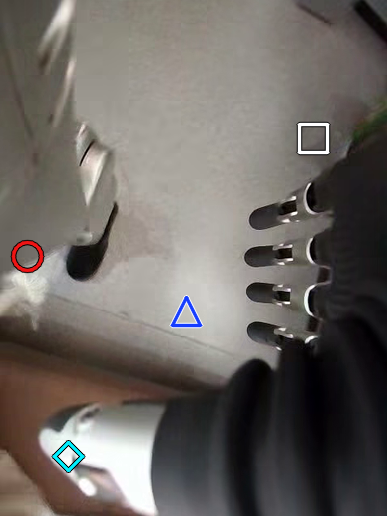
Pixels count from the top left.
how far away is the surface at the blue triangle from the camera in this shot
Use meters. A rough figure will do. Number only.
0.63

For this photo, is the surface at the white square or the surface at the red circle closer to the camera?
surface at the red circle

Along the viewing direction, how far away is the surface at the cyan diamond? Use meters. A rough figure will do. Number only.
0.11

